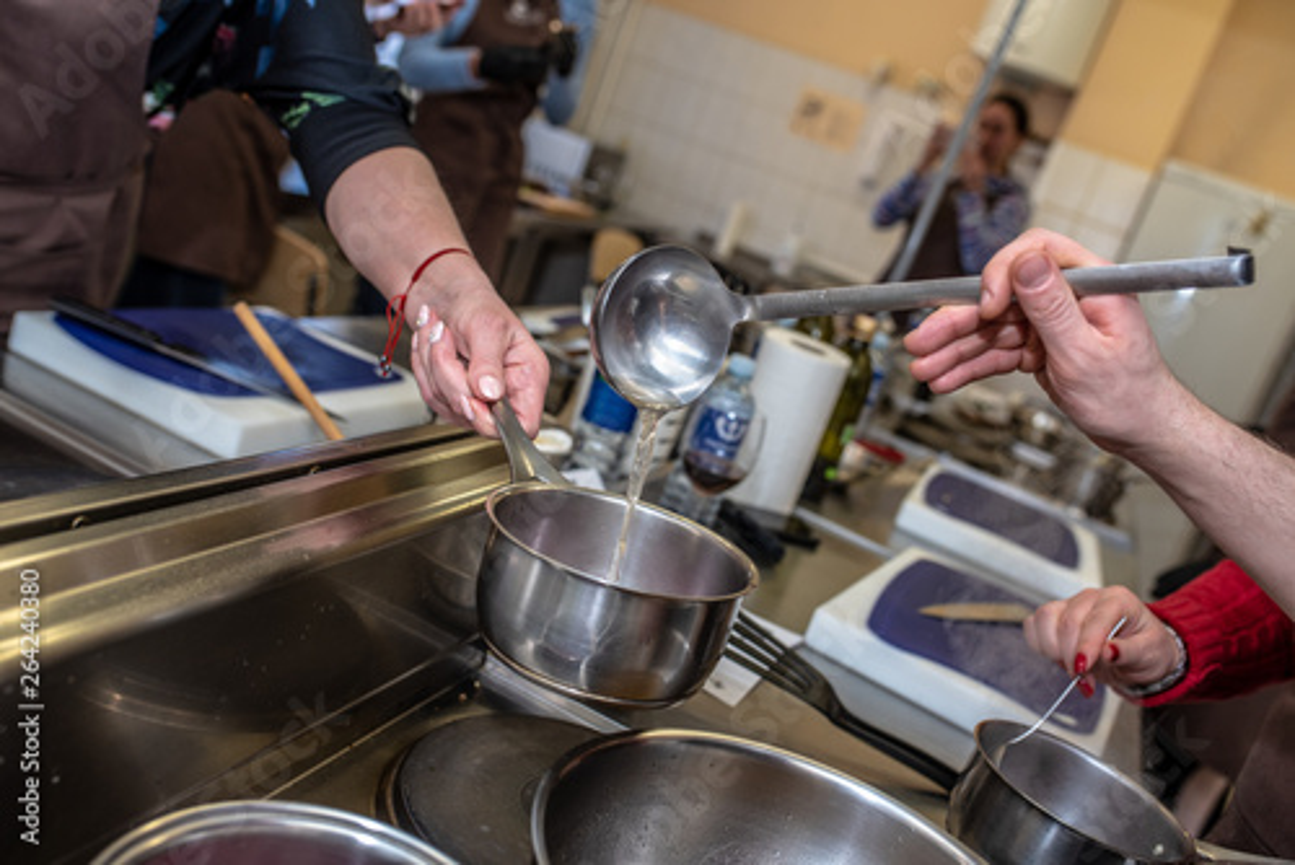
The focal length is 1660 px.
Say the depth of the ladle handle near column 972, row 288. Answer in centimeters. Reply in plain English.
The camera is separated from the ladle handle near column 972, row 288 by 99.0 cm.
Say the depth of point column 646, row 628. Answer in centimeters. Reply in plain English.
The camera is separated from point column 646, row 628 by 86.8 cm.
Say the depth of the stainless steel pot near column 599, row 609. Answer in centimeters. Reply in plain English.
The camera is separated from the stainless steel pot near column 599, row 609 by 86.0 cm.
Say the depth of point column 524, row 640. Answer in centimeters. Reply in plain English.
The camera is separated from point column 524, row 640 by 88.4 cm.
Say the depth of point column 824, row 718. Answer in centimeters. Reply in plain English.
The camera is separated from point column 824, row 718 by 114.8 cm.
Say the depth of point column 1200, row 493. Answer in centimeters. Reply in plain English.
The camera is separated from point column 1200, row 493 by 102.3 cm.
